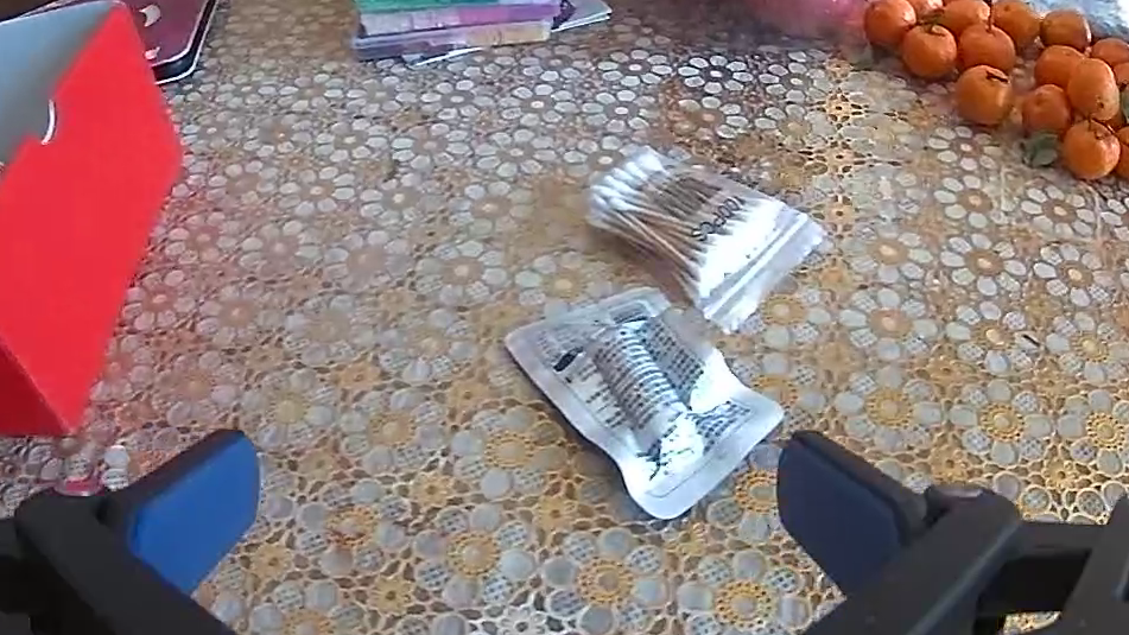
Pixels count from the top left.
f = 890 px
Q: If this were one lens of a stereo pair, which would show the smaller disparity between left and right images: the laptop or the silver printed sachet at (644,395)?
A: the laptop
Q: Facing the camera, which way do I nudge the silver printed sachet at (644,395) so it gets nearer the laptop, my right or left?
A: right
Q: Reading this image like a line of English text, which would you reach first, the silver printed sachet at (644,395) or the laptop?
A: the laptop
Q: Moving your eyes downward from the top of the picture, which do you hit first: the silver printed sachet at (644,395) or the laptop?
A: the laptop
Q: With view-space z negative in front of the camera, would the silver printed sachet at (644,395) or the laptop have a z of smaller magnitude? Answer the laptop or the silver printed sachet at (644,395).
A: the silver printed sachet
